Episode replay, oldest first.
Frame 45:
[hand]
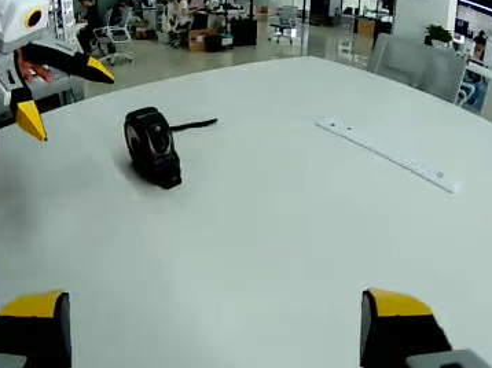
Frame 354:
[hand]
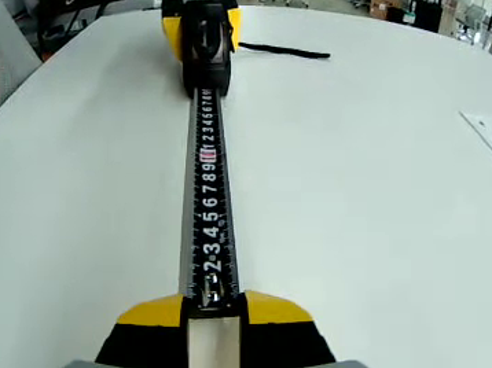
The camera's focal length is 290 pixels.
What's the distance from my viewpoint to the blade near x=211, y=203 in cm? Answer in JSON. {"value_cm": 16.2}
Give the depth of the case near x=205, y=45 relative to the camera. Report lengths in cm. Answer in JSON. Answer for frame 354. {"value_cm": 23.1}
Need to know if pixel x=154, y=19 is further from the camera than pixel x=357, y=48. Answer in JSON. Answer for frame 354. {"value": true}
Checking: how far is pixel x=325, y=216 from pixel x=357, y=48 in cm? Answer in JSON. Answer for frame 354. {"value_cm": 35.5}
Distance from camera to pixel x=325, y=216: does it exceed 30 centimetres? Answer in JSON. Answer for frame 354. {"value": false}
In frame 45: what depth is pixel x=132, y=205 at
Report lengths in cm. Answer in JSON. {"value_cm": 33.4}
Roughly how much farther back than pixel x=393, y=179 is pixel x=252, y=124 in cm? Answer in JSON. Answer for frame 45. {"value_cm": 12.2}
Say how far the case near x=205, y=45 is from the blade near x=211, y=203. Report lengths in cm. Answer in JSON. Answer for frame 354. {"value_cm": 14.9}
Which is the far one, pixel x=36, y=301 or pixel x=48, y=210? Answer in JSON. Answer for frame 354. {"value": "pixel x=48, y=210"}
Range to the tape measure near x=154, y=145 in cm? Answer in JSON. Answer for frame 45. {"value_cm": 34.6}
